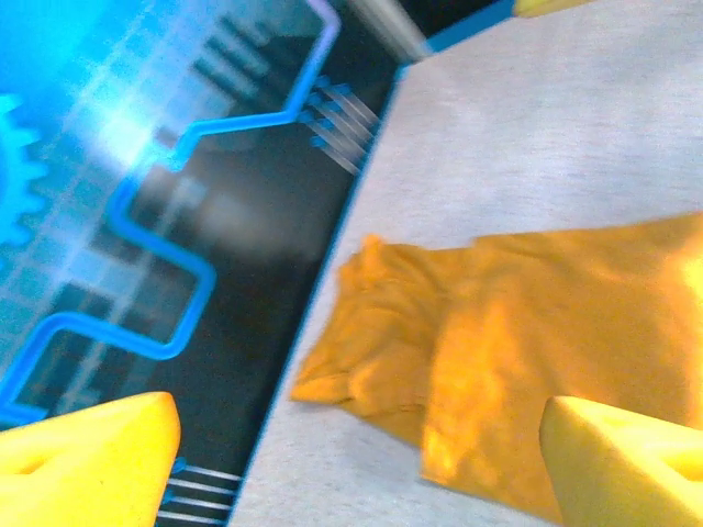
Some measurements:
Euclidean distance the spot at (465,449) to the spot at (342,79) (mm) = 597
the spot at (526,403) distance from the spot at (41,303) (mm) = 482
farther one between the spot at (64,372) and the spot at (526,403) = spot at (64,372)
